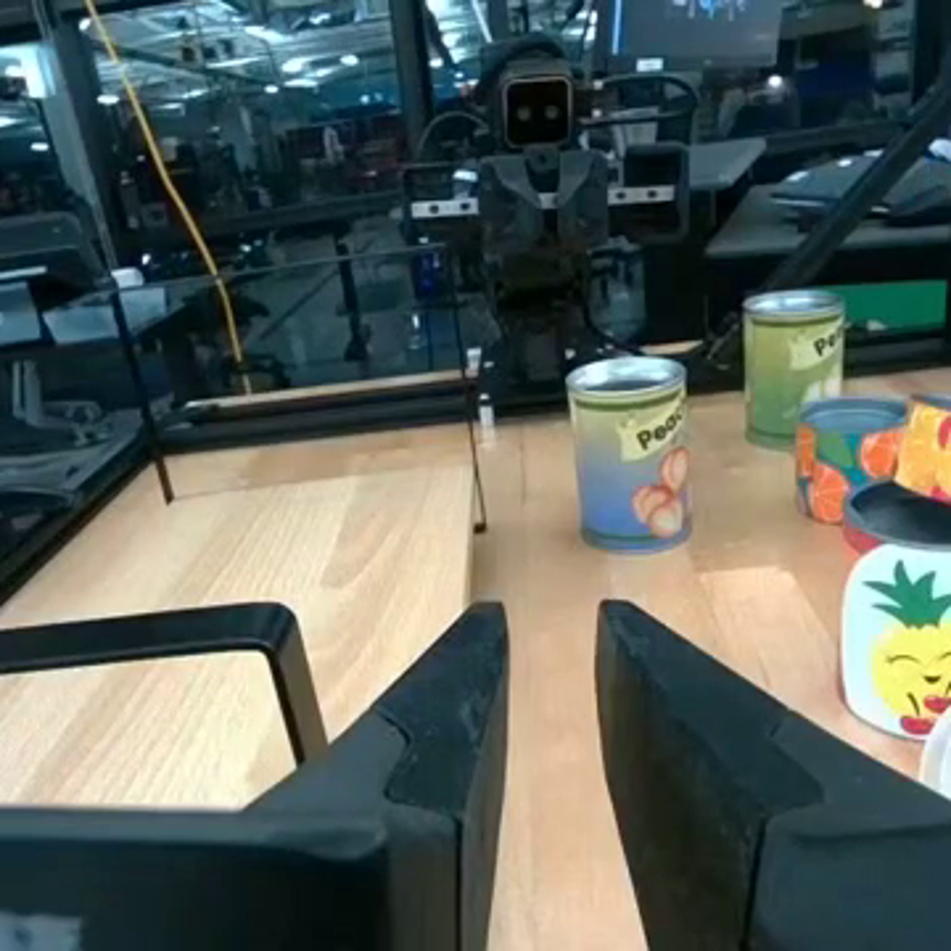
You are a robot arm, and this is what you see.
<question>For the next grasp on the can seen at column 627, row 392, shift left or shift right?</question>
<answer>Right.</answer>
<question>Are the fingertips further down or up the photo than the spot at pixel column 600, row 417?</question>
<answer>Down.</answer>
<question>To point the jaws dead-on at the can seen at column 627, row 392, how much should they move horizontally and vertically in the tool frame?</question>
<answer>Right 7.9 centimetres and down 6.1 centimetres.</answer>
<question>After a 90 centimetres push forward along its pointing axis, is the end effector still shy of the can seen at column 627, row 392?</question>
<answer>nope</answer>
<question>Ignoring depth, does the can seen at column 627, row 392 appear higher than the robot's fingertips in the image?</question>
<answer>Yep.</answer>
